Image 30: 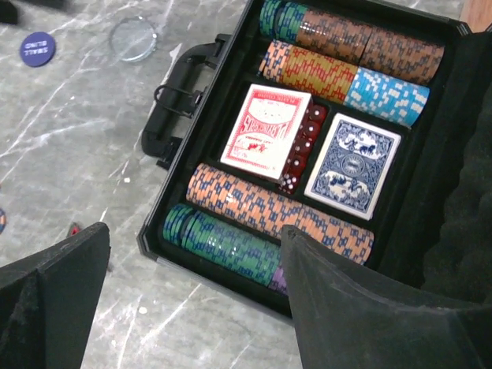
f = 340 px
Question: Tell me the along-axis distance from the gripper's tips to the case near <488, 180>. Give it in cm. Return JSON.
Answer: {"answer_cm": 9.0}

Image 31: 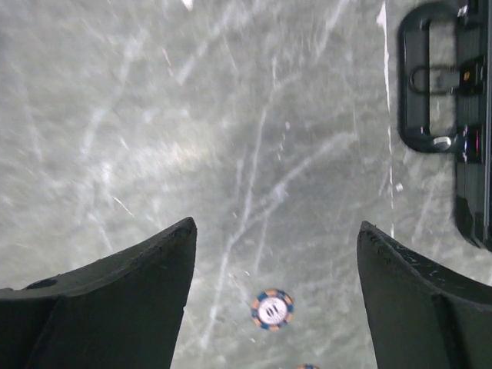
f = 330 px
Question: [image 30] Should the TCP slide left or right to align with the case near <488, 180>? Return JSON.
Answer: {"answer": "right"}

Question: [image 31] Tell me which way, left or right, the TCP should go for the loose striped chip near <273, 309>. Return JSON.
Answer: {"answer": "left"}

